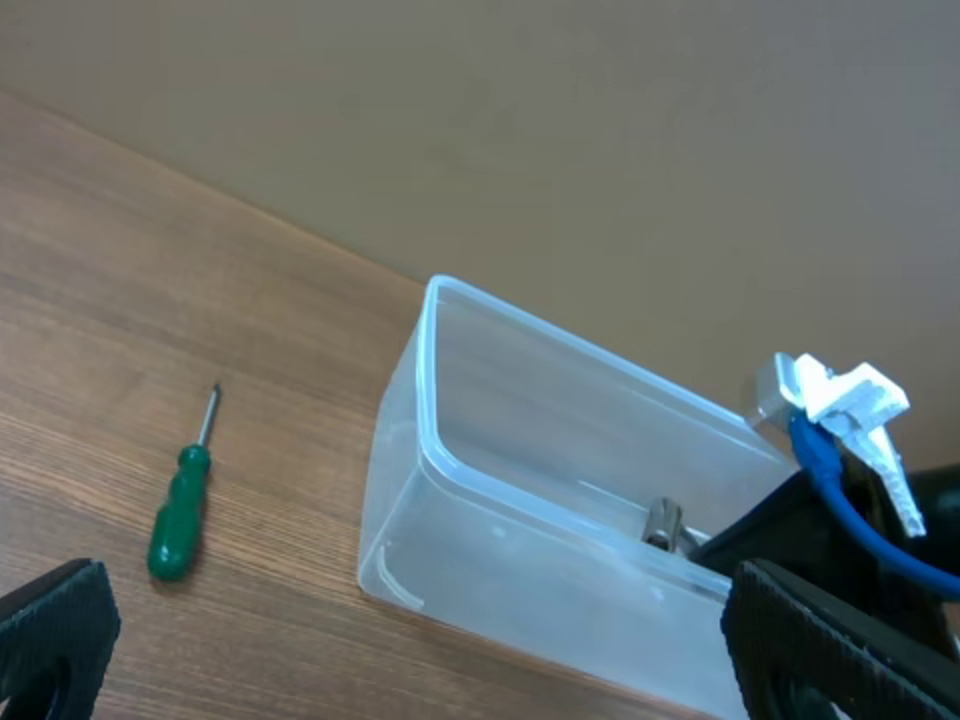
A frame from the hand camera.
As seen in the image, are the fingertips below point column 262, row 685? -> No.
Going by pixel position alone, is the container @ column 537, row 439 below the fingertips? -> No.
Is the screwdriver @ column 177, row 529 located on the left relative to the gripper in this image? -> yes
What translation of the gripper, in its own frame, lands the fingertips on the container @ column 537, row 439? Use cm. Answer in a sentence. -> The fingertips will meet the container @ column 537, row 439 after a gripper-frame move of 7.2 cm right, 16.1 cm down and 29.2 cm forward.
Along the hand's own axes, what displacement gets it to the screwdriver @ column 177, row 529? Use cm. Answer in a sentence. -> Move the gripper 10.4 cm left, 10.9 cm down and 14.1 cm forward.
